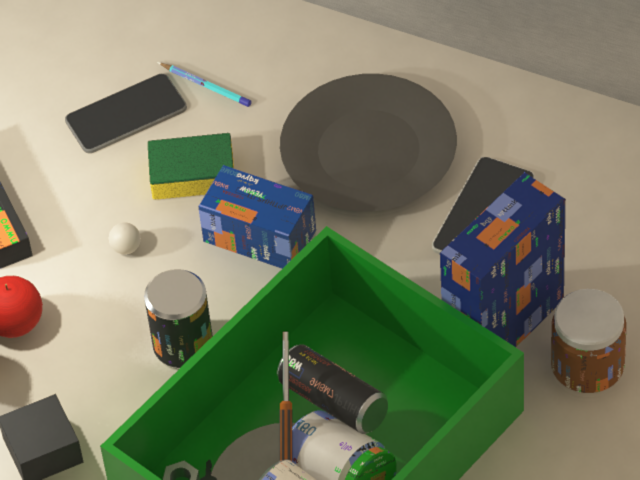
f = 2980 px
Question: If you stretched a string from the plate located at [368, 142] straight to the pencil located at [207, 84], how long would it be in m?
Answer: 0.23

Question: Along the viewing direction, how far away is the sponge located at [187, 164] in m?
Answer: 3.75

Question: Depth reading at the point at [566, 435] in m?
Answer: 3.52

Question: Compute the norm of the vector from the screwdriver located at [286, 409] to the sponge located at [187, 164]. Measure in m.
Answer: 0.46

